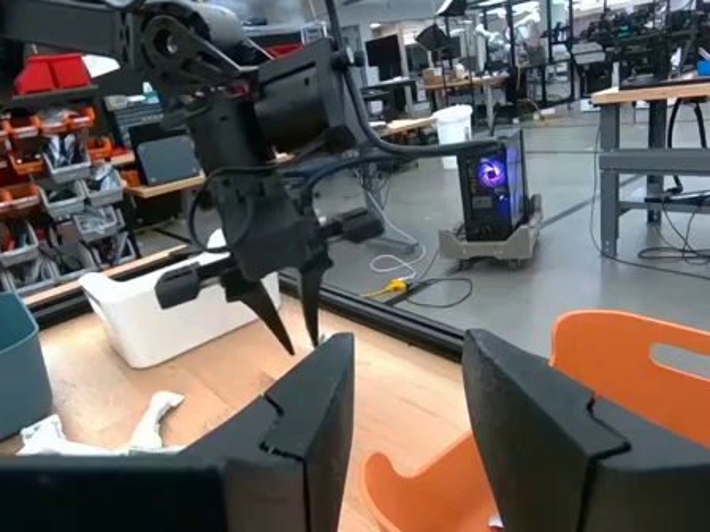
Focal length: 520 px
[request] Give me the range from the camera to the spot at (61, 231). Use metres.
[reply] It's roughly 3.06m from the lens.
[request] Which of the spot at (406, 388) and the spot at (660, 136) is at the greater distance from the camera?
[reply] The spot at (660, 136) is the farther one.
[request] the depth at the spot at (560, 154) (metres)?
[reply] 5.09m from the camera.
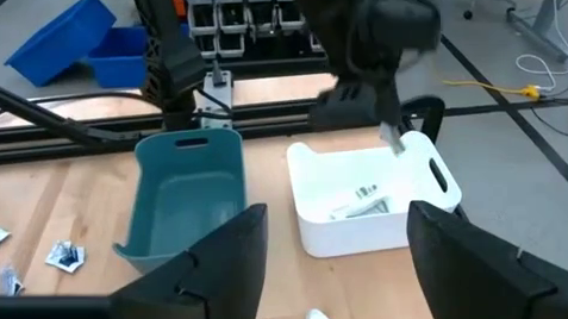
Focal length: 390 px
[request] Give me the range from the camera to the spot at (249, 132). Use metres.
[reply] It's roughly 0.66m from the lens.
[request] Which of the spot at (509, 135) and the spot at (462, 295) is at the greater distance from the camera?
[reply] The spot at (509, 135) is the farther one.
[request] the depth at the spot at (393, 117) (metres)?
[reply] 0.40m from the camera.
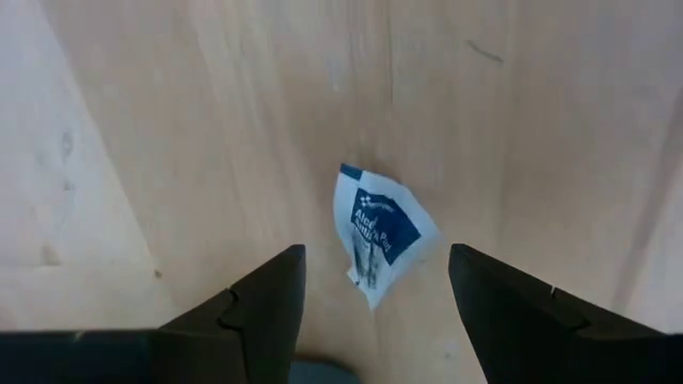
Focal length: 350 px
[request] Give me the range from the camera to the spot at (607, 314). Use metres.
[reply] It's roughly 0.06m from the lens.
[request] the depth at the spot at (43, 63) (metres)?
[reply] 0.11m from the camera.
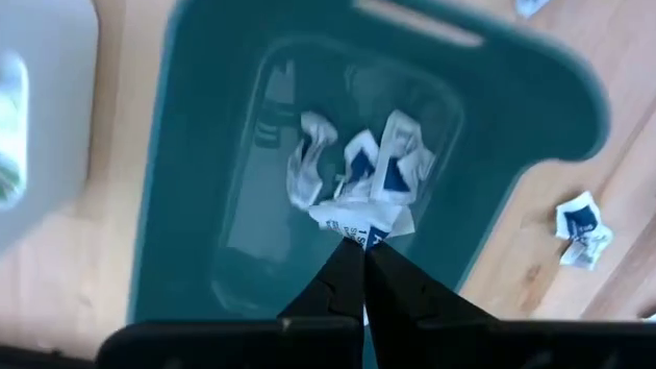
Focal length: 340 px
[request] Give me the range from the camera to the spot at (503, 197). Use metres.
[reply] It's roughly 0.15m from the lens.
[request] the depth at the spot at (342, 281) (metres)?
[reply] 0.07m from the camera.
